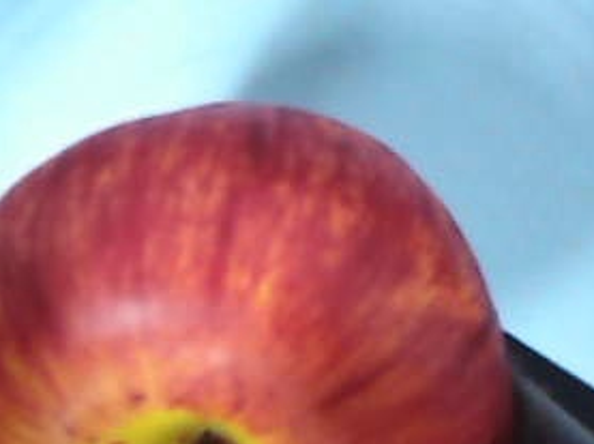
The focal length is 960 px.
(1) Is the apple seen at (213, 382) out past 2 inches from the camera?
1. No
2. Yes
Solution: 2
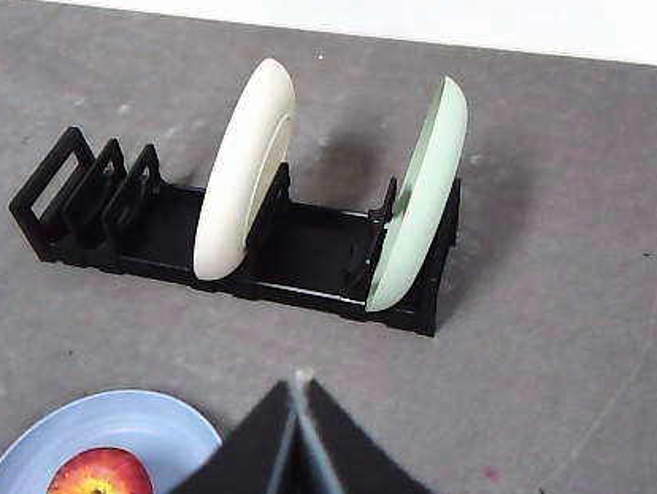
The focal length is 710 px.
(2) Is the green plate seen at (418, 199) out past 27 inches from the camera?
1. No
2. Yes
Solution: 1
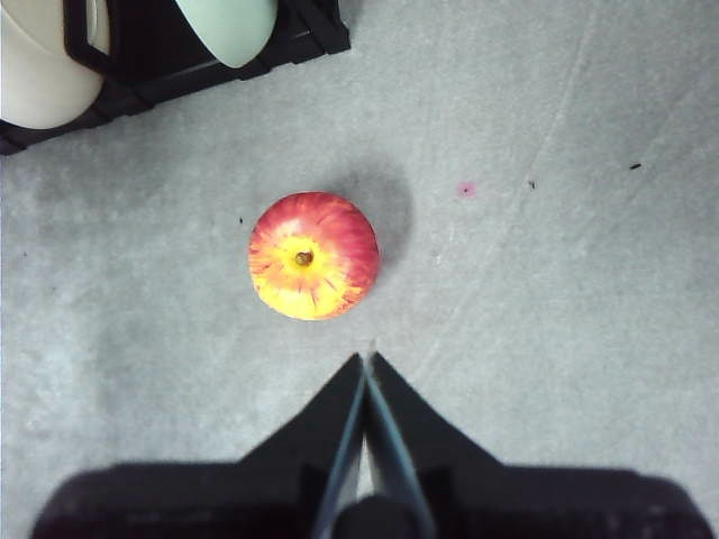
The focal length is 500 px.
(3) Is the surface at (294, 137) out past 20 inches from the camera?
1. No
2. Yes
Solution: 1
